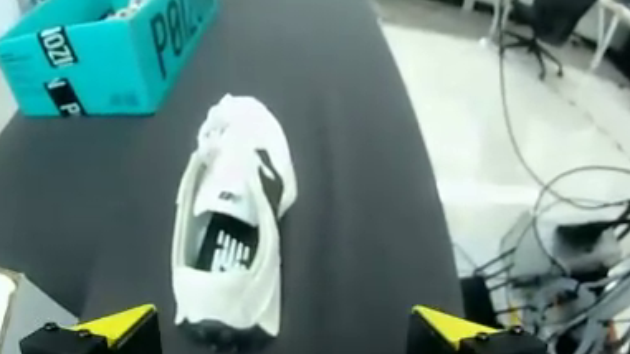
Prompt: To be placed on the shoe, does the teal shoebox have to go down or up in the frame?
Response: down

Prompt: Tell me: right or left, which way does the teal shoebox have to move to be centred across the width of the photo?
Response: right

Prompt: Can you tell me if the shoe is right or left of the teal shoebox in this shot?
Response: right

